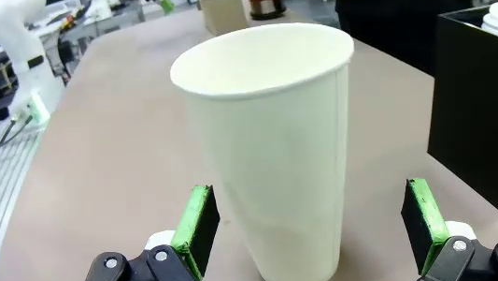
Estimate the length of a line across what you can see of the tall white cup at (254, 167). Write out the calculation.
Actual size ≈ 13.8 cm
Opposite edges: (249, 250), (264, 25)
Size in pixels = √((264 - 249)² + (250 - 25)²) = 225 px
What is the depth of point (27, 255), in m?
0.246
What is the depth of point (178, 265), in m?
0.090
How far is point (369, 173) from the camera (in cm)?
31.6
